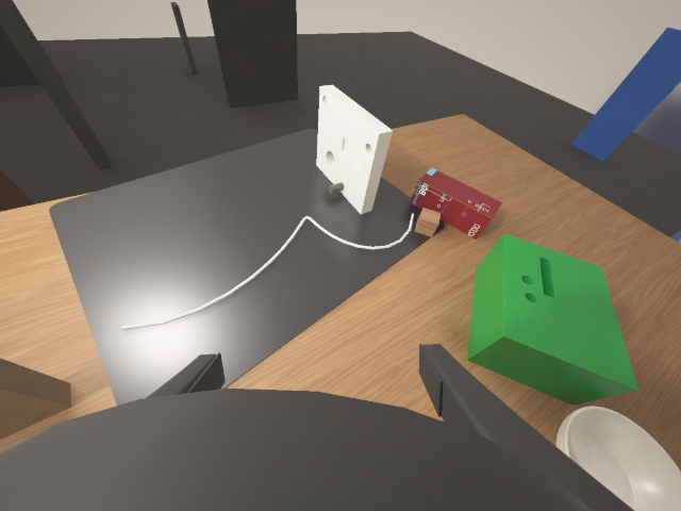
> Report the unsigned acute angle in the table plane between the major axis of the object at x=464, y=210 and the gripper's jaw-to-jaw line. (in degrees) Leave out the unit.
41
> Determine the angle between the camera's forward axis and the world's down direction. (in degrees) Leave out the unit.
39
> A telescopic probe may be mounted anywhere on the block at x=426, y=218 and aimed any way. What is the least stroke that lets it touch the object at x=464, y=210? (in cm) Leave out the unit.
2.3
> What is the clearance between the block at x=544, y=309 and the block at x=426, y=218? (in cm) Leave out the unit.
8.3
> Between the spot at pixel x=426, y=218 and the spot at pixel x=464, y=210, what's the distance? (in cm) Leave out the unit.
6.8
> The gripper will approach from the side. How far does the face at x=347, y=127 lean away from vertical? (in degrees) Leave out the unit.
0
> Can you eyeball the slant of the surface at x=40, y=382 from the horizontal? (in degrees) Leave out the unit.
90
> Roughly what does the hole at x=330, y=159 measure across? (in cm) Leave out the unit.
3.1
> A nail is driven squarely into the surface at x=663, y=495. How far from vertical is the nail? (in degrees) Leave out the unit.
60
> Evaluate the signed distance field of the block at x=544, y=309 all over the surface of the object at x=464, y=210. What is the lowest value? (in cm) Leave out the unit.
6.0
